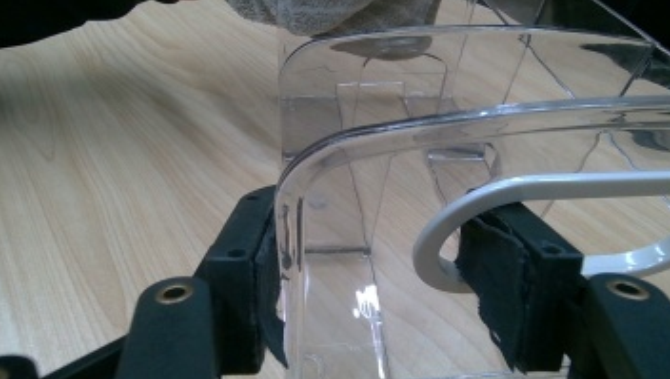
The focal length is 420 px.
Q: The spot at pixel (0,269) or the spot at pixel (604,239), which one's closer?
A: The spot at pixel (0,269) is in front.
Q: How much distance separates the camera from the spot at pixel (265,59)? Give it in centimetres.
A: 37.7 cm, roughly.
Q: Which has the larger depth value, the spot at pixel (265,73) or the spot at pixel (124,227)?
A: The spot at pixel (265,73) is further.
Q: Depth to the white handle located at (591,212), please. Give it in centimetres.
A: Looks like 26.5 cm.
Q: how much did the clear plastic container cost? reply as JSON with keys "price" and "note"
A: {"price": null, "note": "can't tell the price from the photo"}
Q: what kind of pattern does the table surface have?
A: It has a light wood-grain pattern with fine streaks.
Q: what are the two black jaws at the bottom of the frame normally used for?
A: They're gripper fingers, used for grasping and holding objects.
